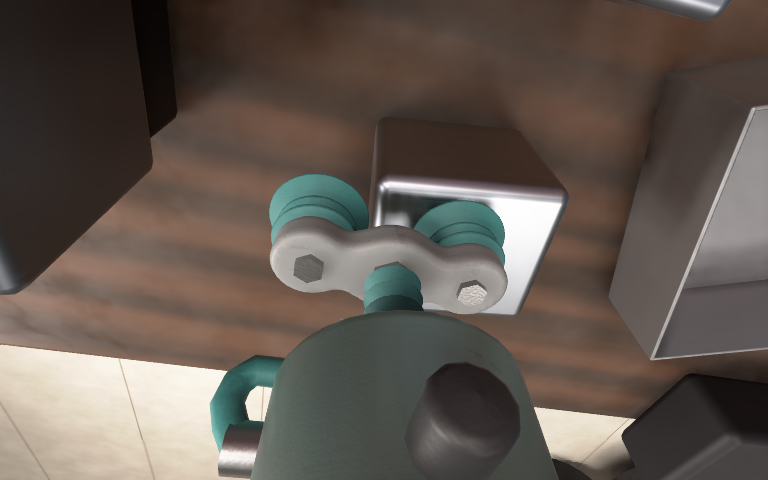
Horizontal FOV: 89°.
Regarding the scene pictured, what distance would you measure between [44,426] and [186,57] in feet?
8.564

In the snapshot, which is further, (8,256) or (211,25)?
(211,25)

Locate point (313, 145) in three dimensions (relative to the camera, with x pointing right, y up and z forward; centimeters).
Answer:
(-3.5, 4.6, 19.2)

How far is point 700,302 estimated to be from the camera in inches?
9.38

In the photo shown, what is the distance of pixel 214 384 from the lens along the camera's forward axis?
5.776 ft

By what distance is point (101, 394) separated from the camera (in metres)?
1.798

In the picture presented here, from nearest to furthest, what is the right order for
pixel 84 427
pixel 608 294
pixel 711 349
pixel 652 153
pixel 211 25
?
1. pixel 211 25
2. pixel 652 153
3. pixel 711 349
4. pixel 608 294
5. pixel 84 427

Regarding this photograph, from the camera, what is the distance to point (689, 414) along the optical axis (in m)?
0.292

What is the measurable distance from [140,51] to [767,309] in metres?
0.339

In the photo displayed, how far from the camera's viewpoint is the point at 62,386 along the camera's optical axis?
5.770ft

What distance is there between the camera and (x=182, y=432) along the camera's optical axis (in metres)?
2.003

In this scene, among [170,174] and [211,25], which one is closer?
[211,25]

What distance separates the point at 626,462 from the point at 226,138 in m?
2.851

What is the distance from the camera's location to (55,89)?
9.8 cm

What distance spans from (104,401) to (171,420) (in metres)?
0.309

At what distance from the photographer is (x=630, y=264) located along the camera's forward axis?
22.2 cm

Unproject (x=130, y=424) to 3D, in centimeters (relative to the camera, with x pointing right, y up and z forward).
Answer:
(-126.4, -92.0, 195.3)

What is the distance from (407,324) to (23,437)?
9.439 feet

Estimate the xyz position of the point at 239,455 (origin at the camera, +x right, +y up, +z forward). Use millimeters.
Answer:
(-24, -36, 65)

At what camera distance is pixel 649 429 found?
32.3cm

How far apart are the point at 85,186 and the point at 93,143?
1.3cm

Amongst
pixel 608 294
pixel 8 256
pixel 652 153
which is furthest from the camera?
pixel 608 294

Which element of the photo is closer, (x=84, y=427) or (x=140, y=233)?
(x=140, y=233)
